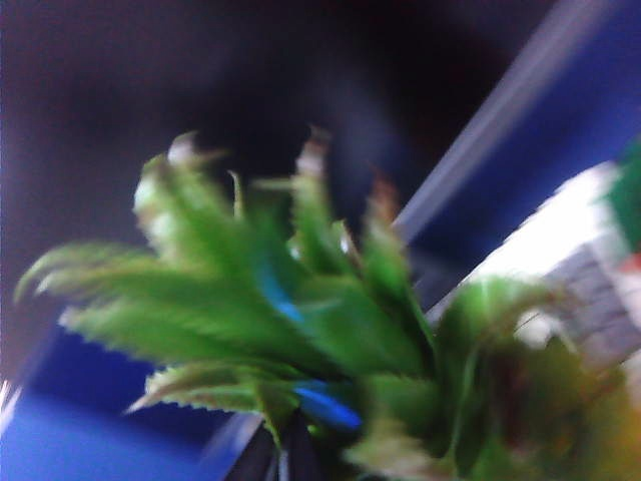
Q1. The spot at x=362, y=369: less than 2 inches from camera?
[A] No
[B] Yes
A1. A

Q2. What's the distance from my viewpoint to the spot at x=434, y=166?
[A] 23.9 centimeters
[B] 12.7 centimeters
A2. A

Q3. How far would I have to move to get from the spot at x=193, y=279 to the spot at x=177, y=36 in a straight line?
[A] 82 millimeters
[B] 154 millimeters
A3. B

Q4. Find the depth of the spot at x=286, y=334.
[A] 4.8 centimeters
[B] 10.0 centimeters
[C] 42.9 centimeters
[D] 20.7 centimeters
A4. B

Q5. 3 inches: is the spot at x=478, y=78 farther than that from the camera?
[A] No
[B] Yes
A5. B

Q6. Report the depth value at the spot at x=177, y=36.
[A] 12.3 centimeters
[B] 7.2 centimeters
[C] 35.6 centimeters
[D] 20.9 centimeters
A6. D

